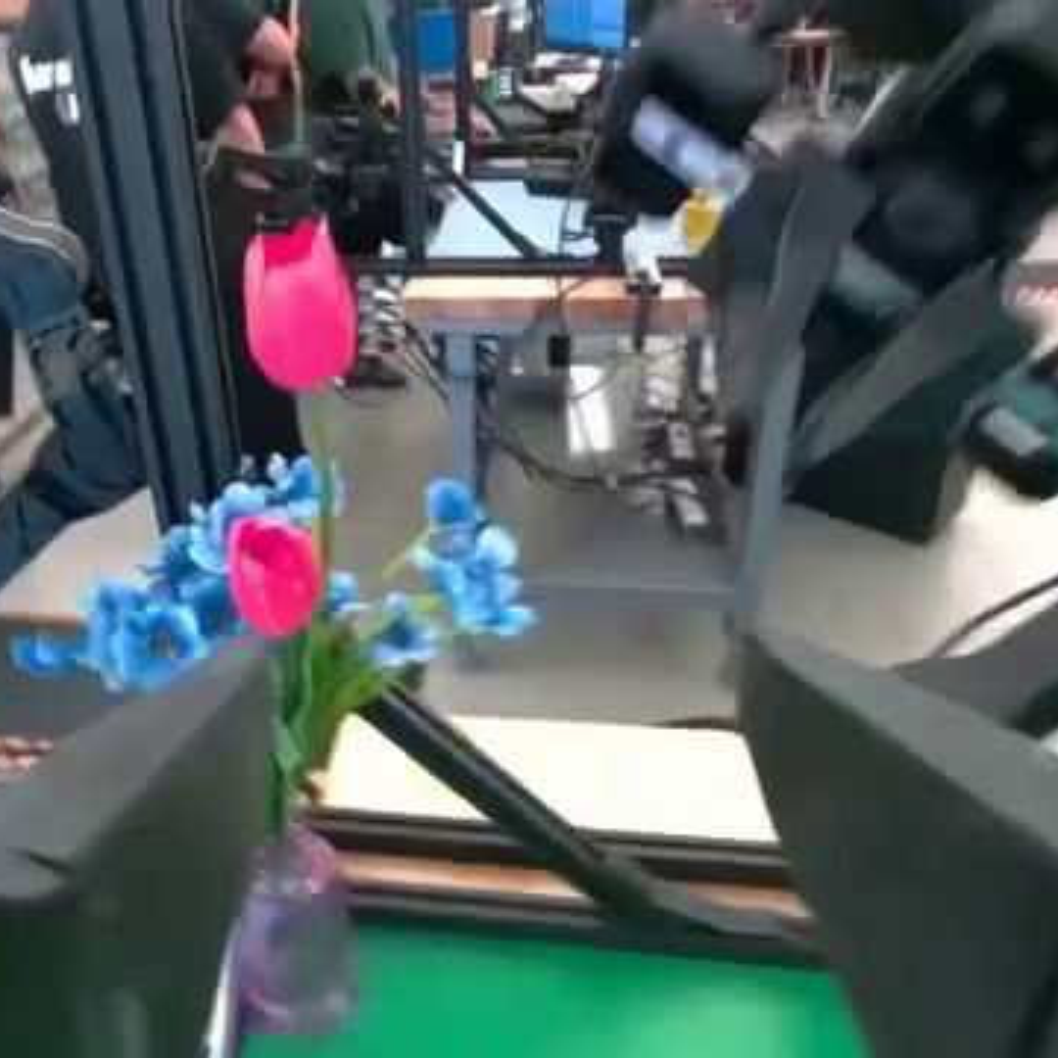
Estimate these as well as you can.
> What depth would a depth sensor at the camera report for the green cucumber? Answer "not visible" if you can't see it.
not visible
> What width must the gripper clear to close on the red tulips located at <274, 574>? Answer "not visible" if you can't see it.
0.032 m.
